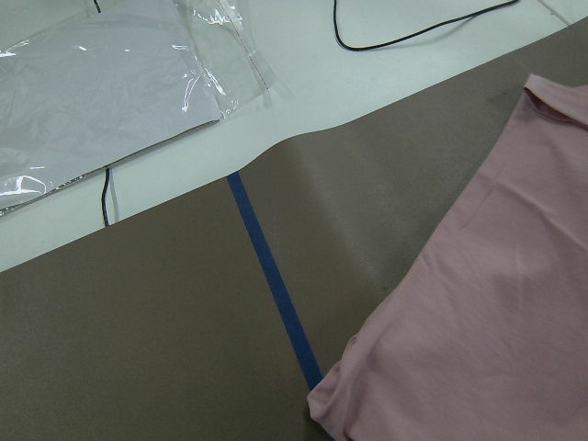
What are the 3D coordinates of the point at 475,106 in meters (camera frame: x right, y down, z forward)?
(0.137, -0.089, 0.323)

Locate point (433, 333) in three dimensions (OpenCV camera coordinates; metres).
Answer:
(0.082, 0.066, 0.253)

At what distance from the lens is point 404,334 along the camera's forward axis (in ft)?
0.836

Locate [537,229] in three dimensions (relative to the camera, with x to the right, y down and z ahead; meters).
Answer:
(0.154, 0.004, 0.272)

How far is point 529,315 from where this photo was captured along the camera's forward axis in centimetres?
24.8

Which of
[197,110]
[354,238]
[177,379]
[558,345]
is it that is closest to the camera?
[558,345]

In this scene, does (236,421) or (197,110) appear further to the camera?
(197,110)

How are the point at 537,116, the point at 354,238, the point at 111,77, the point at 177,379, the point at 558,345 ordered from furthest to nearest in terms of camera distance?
the point at 111,77 → the point at 537,116 → the point at 354,238 → the point at 177,379 → the point at 558,345

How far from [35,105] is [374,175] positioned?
0.490 meters

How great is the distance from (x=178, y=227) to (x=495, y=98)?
0.258 metres

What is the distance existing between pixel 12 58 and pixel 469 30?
62.9cm

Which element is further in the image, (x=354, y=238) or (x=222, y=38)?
(x=222, y=38)

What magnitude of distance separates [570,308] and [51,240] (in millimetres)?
477

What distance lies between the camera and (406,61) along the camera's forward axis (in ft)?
1.646

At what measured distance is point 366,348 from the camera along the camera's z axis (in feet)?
0.836

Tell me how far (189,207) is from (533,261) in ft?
0.780

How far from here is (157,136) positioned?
1.666 ft

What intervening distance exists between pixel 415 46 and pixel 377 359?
40.2 centimetres

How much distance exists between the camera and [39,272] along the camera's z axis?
322 mm

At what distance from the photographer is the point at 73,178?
0.498 metres

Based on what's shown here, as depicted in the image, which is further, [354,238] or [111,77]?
[111,77]

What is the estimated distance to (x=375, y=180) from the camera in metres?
0.308

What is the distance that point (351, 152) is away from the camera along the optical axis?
32.3cm
